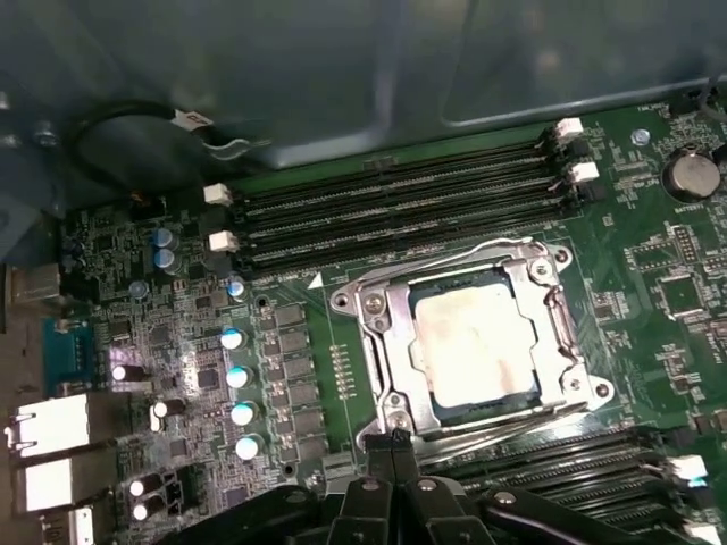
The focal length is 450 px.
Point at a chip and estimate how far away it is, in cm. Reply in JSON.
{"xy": [289, 315], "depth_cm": 17.8}
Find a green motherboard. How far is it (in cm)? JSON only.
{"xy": [644, 281], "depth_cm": 18.7}
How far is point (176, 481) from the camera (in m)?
0.162
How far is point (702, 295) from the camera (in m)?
0.186
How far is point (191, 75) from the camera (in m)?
0.140
